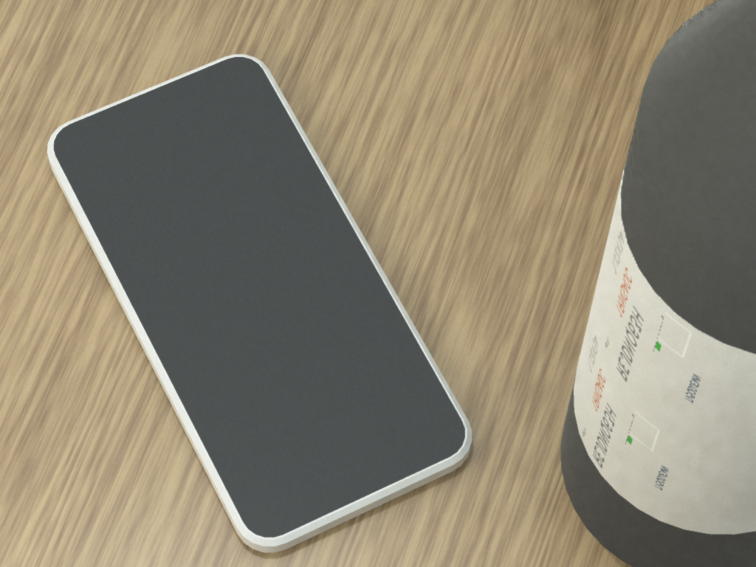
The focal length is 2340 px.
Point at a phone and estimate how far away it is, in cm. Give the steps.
Location: (258, 303)
Edges: (146, 354), (366, 242)
Apparent size = √((366 − 146)² + (354 − 242)²) = 247 px
True size ≈ 7.3 cm
Depth = focal length × true size / apparent size = 2340 × 7.3 / 247 = 69.2 cm
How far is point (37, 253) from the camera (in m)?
0.697
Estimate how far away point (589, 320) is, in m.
0.601
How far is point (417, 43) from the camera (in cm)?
73.2
